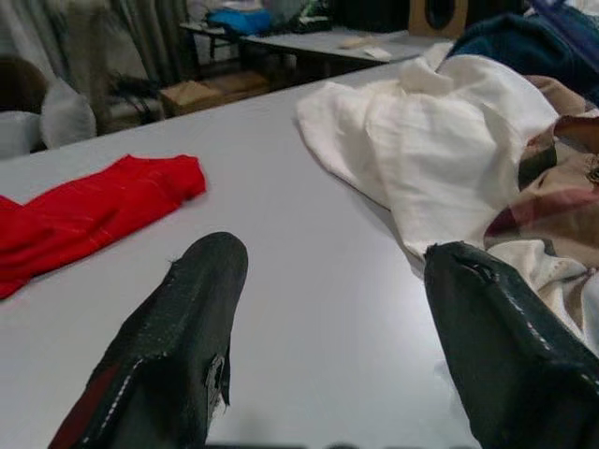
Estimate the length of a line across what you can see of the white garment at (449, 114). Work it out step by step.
Real size ≈ 18.3 cm
Edge pixels: (369, 196), (500, 63)
Size in pixels = sqrt((500 - 369)^2 + (196 - 63)^2) = 187 px
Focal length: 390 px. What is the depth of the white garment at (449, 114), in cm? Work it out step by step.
Distance = focal length * real size / size in pixels = 390 * 18.3 / 187 = 38.2 cm
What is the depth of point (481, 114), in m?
0.36
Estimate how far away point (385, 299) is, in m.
0.30
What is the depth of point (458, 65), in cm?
42.9
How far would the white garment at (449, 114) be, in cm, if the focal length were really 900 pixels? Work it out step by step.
Distance = focal length * real size / size in pixels = 900 * 18.3 / 187 = 88.1 cm
